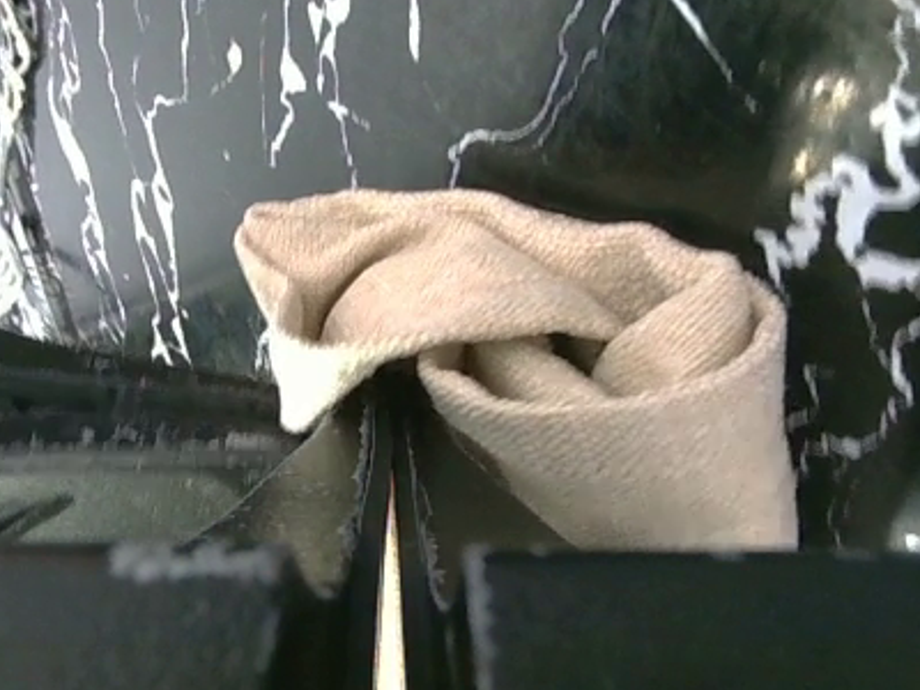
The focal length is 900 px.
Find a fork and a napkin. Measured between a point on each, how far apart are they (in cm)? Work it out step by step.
Fork: at (8, 247), depth ≈ 38.9 cm
Napkin: at (576, 332), depth ≈ 11.1 cm
Offset across the image ≈ 19.2 cm
Depth offset = 38.9 − 11.1 = 27.8 cm
Distance = √(offset across the image² + depth offset²) = √(19.2² + 27.8²) = 33.8 cm
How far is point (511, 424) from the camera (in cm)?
10.3
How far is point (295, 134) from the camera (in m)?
0.180
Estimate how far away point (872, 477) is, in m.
0.107
